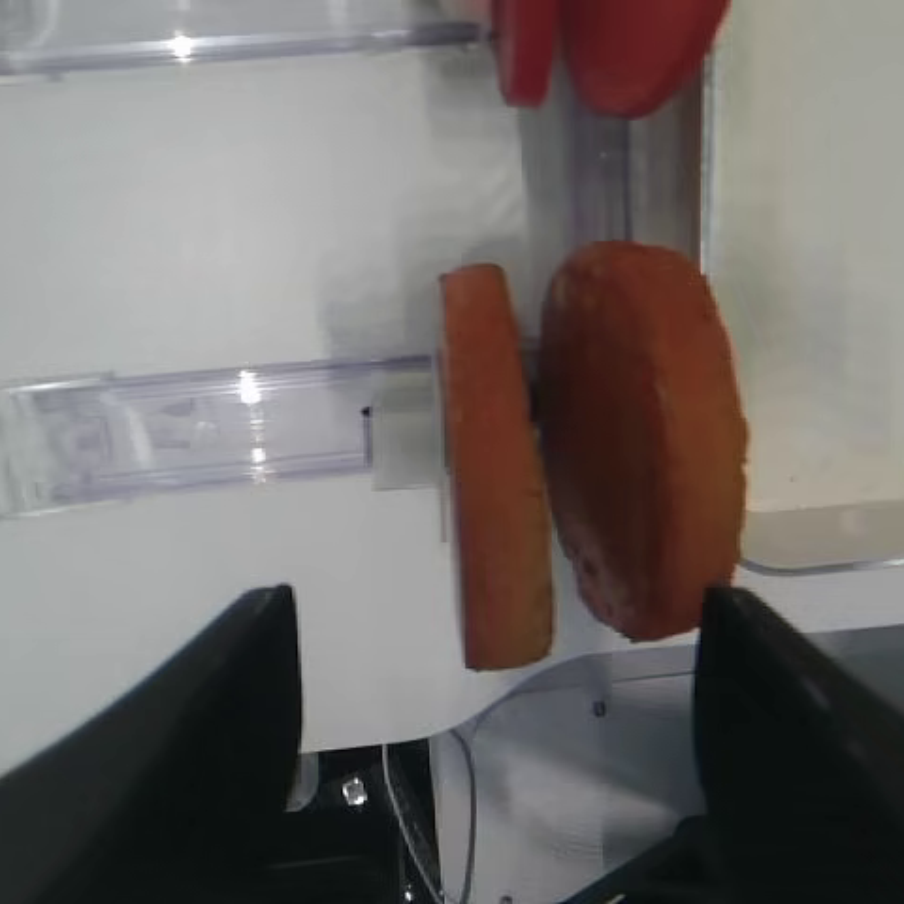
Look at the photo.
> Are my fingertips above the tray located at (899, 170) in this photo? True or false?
false
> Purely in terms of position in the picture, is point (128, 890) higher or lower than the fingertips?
lower
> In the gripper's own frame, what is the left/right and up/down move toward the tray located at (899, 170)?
right 114 millimeters / up 38 millimeters
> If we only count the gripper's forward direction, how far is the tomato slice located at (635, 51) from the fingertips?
approximately 96 millimeters
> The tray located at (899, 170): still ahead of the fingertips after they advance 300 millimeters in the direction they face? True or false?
false
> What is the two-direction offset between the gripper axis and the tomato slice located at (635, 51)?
right 28 millimeters / up 69 millimeters
